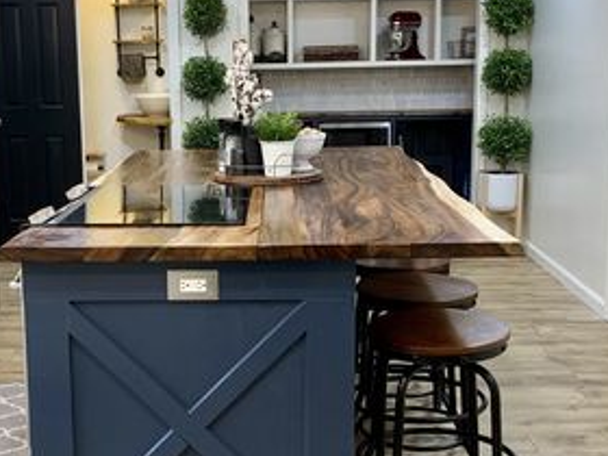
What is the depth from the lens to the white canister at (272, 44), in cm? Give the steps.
Edge pixels: (274, 20), (274, 62)
Real size across the line of sight ≈ 32.0 cm
Size in the image = 62 - 20 = 42 px
Focal length ≈ 990 px
Depth = focal length × real size / size in the image = 990 × 32.0 / 42 = 754.3 cm
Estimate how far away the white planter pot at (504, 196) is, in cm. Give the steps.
Edge pixels: (503, 172), (503, 214)
Real size across the line of sight ≈ 30.0 cm
Size in the image = 214 - 172 = 42 px
Depth = focal length × real size / size in the image = 990 × 30.0 / 42 = 707.1 cm
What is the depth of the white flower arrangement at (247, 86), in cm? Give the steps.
Edge pixels: (241, 38), (252, 124)
Real size across the line of sight ≈ 32.7 cm
Size in the image = √((252 - 241)² + (124 - 38)²) = 87 px
Depth = focal length × real size / size in the image = 990 × 32.7 / 87 = 372.1 cm
